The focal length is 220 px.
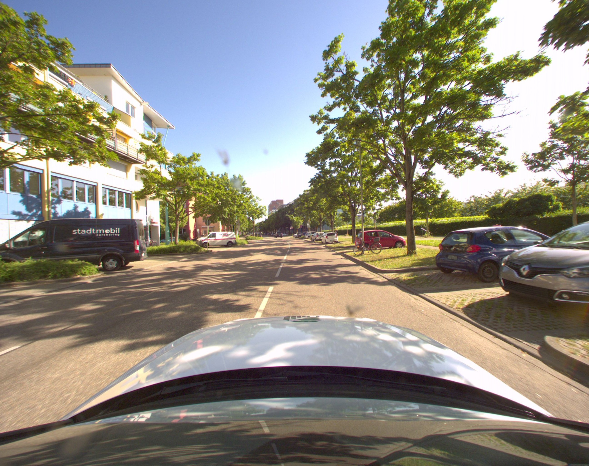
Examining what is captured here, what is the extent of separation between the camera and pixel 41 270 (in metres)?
8.14

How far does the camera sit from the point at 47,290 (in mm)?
6870

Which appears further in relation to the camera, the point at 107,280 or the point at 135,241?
the point at 135,241

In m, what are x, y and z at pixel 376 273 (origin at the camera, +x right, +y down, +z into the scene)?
(2.92, 1.53, 8.24)

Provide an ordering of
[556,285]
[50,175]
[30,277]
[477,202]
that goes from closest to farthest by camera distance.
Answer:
1. [556,285]
2. [30,277]
3. [50,175]
4. [477,202]

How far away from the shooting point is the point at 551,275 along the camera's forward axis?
367 centimetres

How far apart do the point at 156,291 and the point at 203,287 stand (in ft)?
4.21

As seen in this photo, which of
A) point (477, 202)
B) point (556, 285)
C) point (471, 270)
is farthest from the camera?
point (477, 202)

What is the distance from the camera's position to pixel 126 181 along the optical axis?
2267cm

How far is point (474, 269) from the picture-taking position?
19.5ft

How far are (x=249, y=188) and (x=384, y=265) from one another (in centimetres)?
2993

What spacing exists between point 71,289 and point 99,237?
3.92 meters

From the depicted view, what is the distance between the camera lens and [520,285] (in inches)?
165

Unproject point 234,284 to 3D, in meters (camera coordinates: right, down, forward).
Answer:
(-2.00, 1.61, 6.86)

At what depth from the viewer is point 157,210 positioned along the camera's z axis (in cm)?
3429

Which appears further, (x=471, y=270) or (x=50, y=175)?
(x=50, y=175)

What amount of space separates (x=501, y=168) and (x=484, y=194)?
1439 inches

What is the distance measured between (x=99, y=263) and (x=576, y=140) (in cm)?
1547

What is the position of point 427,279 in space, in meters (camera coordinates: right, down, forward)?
(3.87, 1.41, 6.63)

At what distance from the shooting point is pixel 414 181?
1165cm

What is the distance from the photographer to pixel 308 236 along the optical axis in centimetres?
4495

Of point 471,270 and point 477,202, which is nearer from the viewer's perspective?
point 471,270

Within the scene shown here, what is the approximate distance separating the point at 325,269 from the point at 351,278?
217 centimetres
